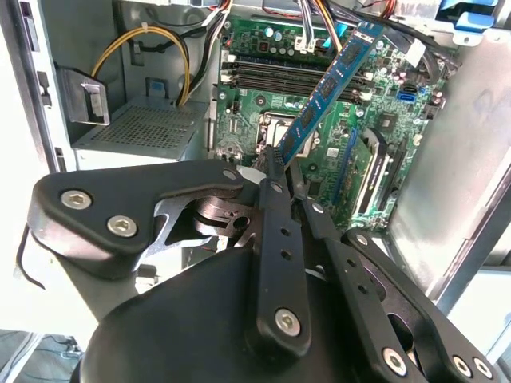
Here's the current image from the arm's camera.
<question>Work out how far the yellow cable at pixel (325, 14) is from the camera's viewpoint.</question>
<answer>10.3 inches</answer>
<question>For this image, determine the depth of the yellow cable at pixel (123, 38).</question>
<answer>10.8 inches</answer>
